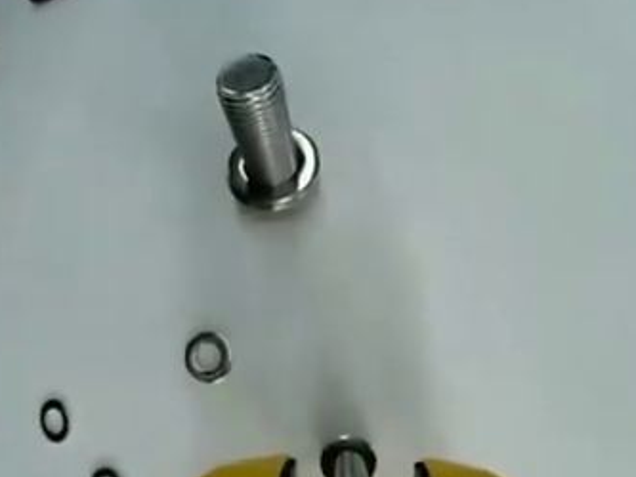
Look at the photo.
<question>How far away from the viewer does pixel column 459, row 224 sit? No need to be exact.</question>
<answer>Its depth is about 6 in.</answer>
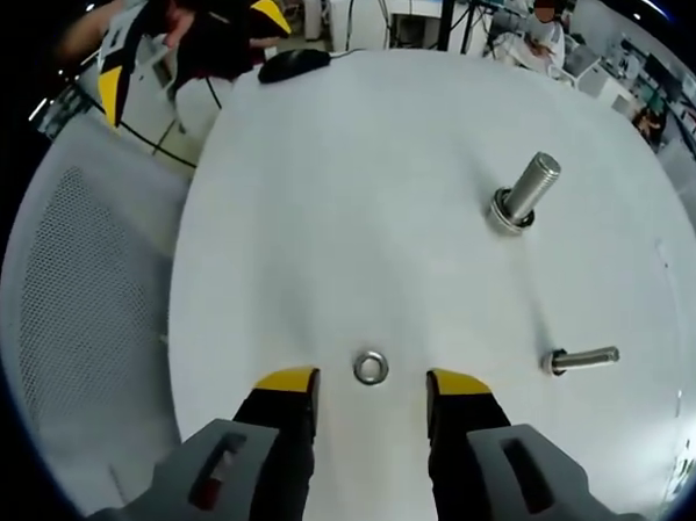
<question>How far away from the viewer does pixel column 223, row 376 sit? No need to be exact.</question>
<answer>Its depth is about 5 in.</answer>
